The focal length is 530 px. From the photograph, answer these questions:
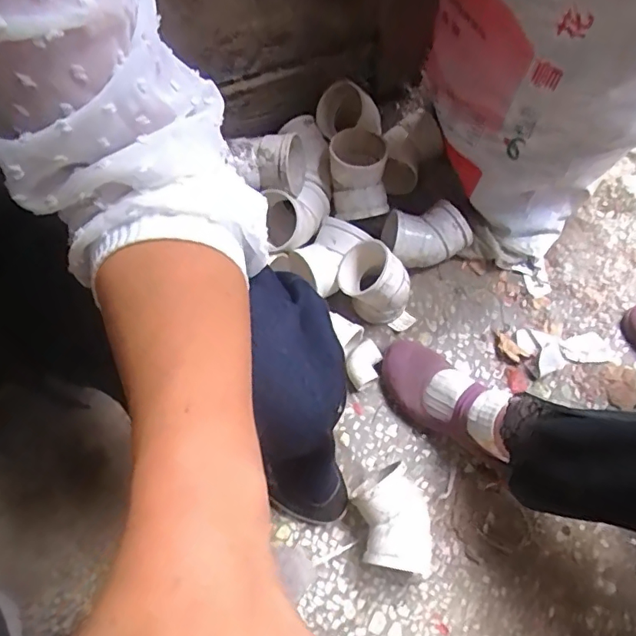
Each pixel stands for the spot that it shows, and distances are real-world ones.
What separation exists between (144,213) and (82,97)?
0.176 ft

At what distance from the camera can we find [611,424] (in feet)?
1.647

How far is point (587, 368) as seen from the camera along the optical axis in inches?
30.59

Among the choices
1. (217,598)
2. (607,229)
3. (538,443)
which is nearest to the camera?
(217,598)

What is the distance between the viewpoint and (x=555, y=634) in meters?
0.650

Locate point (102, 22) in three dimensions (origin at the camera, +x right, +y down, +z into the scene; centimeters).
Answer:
(-8.6, -11.8, 21.1)

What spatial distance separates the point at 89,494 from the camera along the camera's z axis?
0.687 meters

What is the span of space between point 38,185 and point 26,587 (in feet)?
2.027

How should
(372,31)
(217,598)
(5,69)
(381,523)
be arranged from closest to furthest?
1. (217,598)
2. (5,69)
3. (381,523)
4. (372,31)

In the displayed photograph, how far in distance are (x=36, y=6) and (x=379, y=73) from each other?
2.376 ft

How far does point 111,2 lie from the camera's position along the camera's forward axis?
21.2 centimetres

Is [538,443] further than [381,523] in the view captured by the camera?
No

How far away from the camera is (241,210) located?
0.265m

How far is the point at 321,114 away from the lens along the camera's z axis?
78.1cm

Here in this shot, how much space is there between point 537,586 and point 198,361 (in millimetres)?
648

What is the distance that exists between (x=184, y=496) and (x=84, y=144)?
15.8 centimetres

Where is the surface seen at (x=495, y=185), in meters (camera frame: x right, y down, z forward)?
(0.249, -0.187, 0.742)

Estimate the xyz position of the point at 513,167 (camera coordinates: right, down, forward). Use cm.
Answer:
(26.3, -20.3, 70.7)

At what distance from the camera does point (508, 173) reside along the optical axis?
2.360ft

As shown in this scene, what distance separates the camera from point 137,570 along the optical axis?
6.16 inches

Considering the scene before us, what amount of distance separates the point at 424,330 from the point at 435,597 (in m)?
0.354

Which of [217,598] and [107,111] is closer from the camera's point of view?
[217,598]

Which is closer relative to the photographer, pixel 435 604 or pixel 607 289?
pixel 435 604
